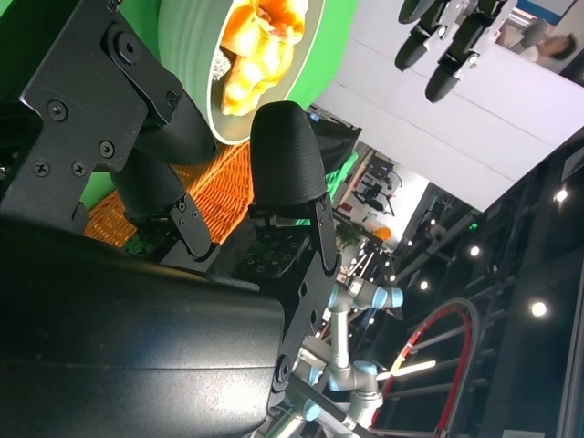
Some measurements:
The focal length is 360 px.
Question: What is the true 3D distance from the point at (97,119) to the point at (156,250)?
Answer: ~5.7cm

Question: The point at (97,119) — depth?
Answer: ~6.5cm

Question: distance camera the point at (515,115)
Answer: ~222.9cm

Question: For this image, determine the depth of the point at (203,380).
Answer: ~6.4cm

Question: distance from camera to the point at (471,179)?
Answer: ~263.5cm

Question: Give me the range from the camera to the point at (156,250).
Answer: ~11.4cm

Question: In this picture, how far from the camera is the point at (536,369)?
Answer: ~281.6cm

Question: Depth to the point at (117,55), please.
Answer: ~6.8cm

